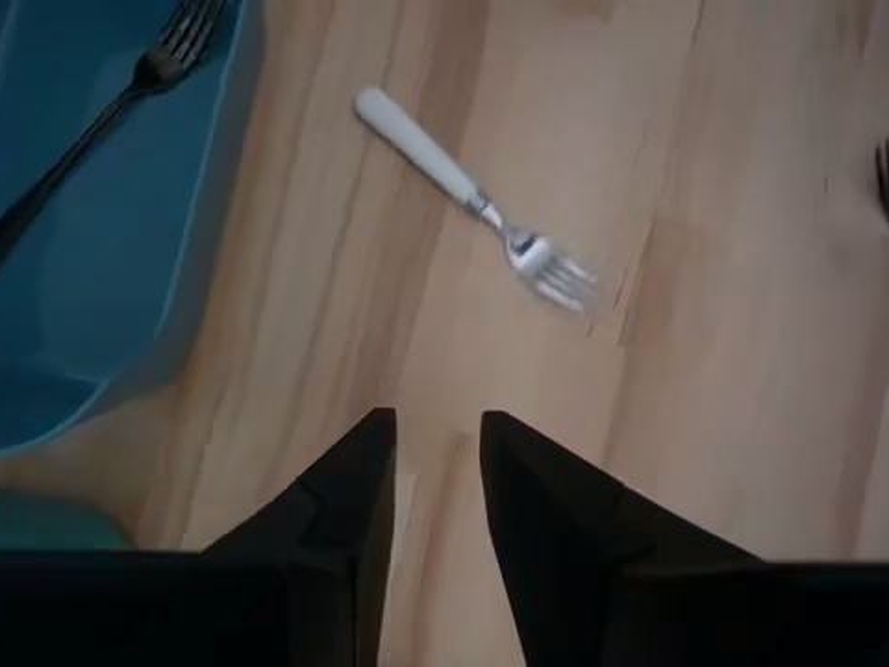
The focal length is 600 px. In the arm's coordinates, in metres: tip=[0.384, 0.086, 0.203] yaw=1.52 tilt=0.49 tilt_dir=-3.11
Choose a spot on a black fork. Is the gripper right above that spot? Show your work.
Black fork: at (30, 202)
Spot straight below the gripper: (433, 431)
Offset right in the picture ≈ -0.219 m
Offset up in the picture ≈ 0.123 m
Picture right, in the arm's axes = (cos(yaw), sin(yaw)) = (cos(1.52), sin(1.52)) = (0.051, 0.999)
Picture up, in the arm's axes = (-sin(yaw), cos(yaw)) = (-0.999, 0.051)
Move = offset right × picture right + offset up × picture up = -0.219 × (0.051, 0.999) + 0.123 × (-0.999, 0.051) = (-0.134, -0.213) m
Goal = tip + move = (0.384, 0.086) + (-0.134, -0.213) = (0.250, -0.127) m
Distance to move = √((-0.134)² + (-0.213)²) = 0.252 m
Lined up (within 0.02 m)? 0.252 ≥ 0.02, so no
